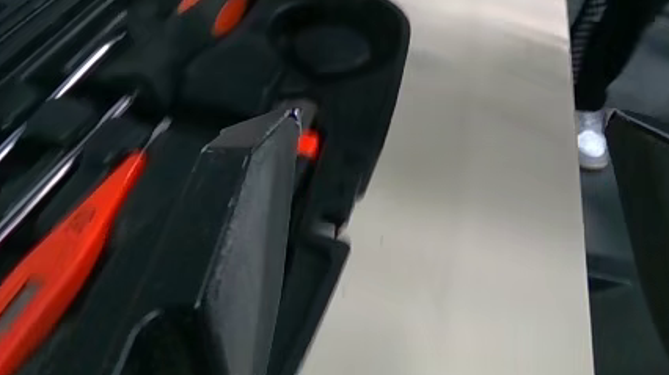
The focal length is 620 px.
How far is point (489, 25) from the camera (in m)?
0.344
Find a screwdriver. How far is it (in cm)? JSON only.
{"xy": [38, 292], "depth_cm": 16.5}
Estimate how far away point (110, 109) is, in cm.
22.4
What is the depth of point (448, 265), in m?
0.223
